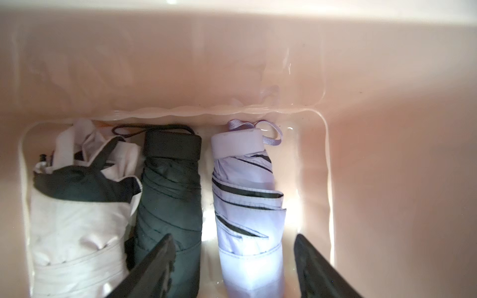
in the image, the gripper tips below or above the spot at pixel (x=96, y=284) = Above.
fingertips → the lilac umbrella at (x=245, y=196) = 6 centimeters.
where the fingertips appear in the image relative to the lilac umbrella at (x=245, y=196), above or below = Below.
